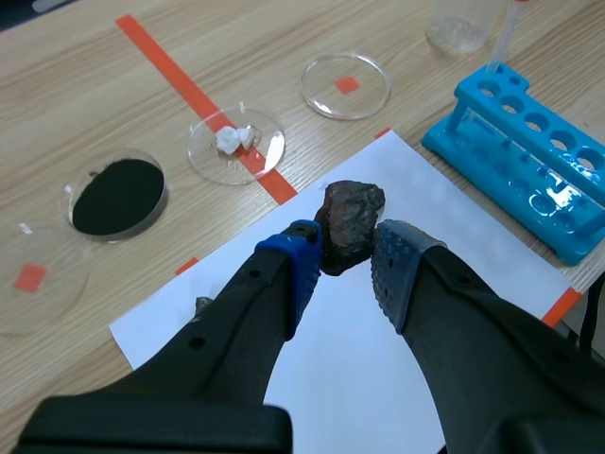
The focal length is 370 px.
[request] What's the camera depth reading for the spot at pixel (591, 36)? Give it in mm. Return JSON.
[reply] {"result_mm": 420}
[request] please estimate depth for the spot at pixel (481, 90)
Give it in mm. Return JSON.
[reply] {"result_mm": 291}
[request] please estimate depth for the spot at pixel (187, 133)
Give it in mm. Return JSON.
[reply] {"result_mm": 355}
[request] Of the spot at pixel (60, 155) and the spot at pixel (376, 329), which sits deeper in the scene? Return JSON.
[reply] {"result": "spot at pixel (60, 155)"}
[request] depth from camera for the spot at pixel (218, 129)
Give it in mm. Return JSON.
[reply] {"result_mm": 357}
[request] Give the depth of the spot at pixel (235, 32) relative to the camera. Give it in mm. Return JSON.
[reply] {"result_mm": 420}
